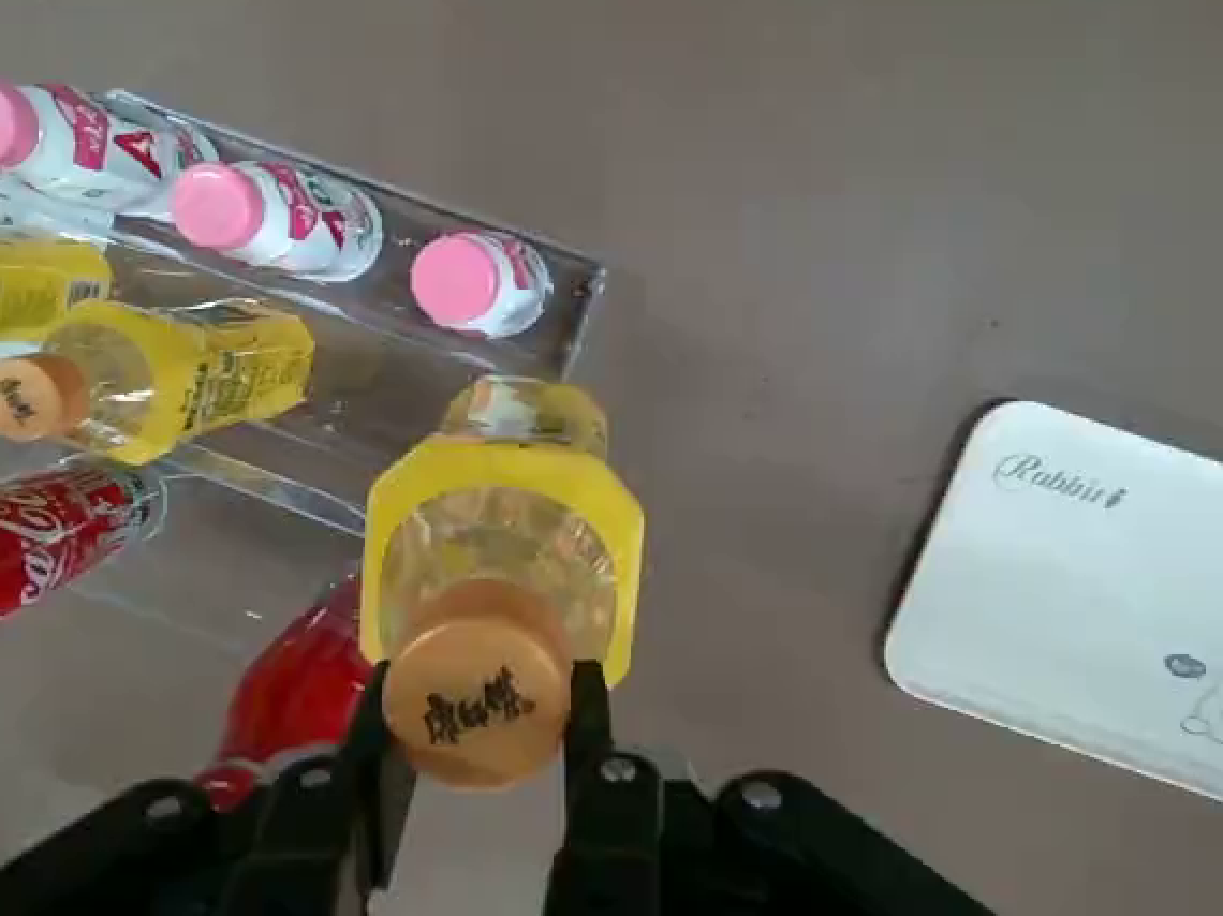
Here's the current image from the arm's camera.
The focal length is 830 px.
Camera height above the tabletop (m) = 0.58
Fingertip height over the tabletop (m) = 0.43
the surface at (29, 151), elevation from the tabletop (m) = 0.18
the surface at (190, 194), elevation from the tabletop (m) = 0.20
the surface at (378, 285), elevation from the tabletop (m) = 0.00
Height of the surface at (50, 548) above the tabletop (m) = 0.28
